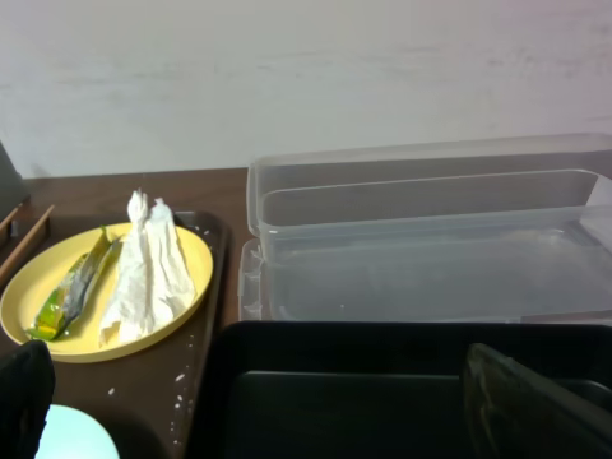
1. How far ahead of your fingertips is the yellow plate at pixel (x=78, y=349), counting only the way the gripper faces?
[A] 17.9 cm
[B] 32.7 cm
[A]
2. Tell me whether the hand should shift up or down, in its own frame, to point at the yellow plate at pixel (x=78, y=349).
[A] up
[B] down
[B]
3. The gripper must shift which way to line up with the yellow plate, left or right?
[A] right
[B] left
[B]
